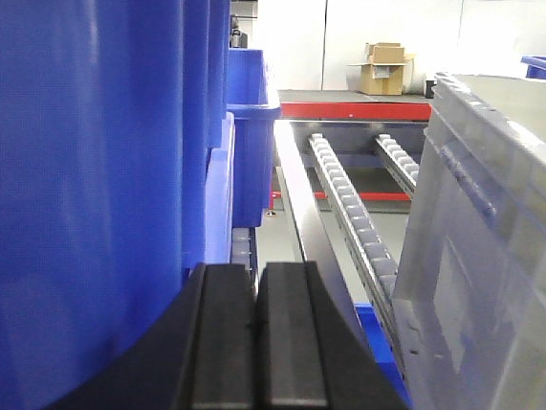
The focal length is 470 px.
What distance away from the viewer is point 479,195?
0.29m

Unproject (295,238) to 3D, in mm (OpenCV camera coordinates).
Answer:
(29, 42, 608)

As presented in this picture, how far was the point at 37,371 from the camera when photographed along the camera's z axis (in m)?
0.12

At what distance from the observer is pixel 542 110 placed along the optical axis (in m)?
0.40

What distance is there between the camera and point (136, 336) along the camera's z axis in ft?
0.52

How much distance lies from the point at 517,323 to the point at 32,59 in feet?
0.78

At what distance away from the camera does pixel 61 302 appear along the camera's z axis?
0.12m

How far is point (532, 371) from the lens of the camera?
235 millimetres

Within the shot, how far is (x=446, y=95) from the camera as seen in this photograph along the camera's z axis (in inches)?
14.04

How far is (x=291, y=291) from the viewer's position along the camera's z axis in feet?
0.33

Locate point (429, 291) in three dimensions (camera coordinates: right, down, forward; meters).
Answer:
(0.132, 0.073, 0.412)

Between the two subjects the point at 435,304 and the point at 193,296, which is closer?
the point at 193,296

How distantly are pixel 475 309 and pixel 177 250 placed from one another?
210mm

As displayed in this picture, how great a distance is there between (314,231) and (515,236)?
0.37 m

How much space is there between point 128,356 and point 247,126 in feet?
1.58

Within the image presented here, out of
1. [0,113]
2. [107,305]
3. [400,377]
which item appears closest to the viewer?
[0,113]

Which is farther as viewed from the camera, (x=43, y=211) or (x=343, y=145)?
(x=343, y=145)
